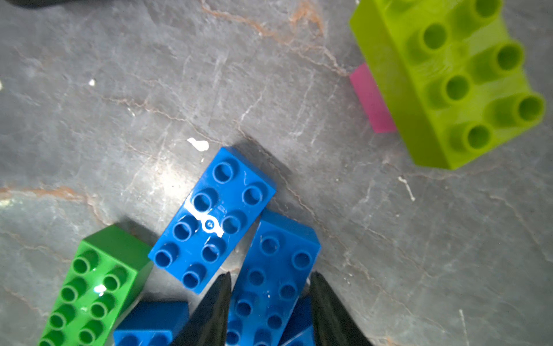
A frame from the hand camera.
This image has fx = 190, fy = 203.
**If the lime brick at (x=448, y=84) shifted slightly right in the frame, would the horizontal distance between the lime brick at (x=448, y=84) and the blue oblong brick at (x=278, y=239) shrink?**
No.

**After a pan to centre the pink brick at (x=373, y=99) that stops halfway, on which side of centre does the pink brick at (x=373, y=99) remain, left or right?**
Right.

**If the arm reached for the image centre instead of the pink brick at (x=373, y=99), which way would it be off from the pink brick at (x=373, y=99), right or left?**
Left.

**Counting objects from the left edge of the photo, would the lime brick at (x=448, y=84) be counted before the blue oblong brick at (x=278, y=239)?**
No.

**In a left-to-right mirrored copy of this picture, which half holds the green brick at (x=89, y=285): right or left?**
Right.

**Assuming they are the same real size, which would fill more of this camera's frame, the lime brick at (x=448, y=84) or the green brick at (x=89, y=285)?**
The lime brick.

